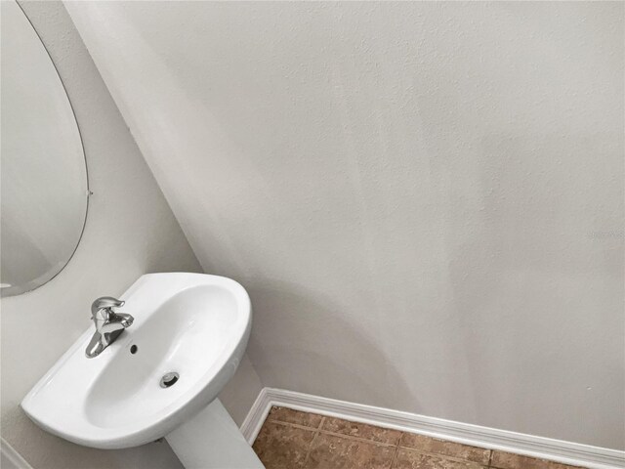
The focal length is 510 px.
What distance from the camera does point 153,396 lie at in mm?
1304

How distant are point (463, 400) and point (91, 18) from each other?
58.2 inches

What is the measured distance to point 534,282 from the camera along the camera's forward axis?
123 cm

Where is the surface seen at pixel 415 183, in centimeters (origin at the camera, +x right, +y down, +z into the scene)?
(24, -12, 118)

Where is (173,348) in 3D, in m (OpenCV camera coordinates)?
(-0.38, 0.31, 1.41)

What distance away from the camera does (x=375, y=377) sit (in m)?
1.69

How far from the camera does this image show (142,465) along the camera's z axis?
147 cm

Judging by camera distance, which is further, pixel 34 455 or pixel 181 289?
pixel 181 289

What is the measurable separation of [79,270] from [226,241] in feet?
1.40

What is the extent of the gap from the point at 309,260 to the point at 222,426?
514 mm

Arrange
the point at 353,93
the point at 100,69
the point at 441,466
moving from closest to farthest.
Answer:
the point at 353,93, the point at 100,69, the point at 441,466

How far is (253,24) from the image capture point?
1.09 metres

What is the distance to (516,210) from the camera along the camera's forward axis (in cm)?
113

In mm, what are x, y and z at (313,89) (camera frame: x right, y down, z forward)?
(3, -319, 1128)

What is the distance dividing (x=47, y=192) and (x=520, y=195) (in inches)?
43.0

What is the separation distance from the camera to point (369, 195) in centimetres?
125

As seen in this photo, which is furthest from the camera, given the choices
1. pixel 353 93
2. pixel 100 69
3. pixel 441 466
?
pixel 441 466

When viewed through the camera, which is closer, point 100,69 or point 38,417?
point 38,417

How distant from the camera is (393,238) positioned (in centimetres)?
130

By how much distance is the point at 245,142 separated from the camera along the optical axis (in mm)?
1284

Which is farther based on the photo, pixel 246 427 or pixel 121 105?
pixel 246 427

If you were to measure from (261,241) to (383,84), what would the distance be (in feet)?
2.04

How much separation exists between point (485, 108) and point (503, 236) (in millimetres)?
318
